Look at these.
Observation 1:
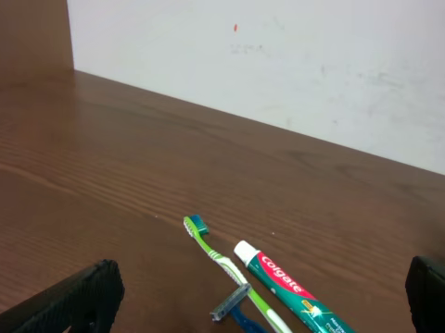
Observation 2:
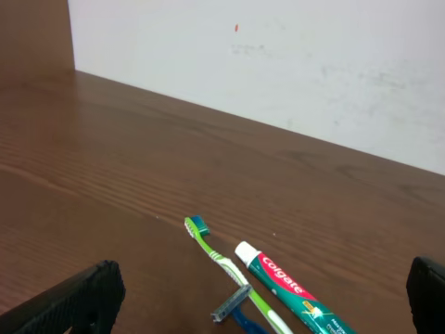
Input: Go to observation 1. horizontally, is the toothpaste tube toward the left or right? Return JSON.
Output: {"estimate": "right"}
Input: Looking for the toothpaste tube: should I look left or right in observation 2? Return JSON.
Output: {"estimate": "right"}
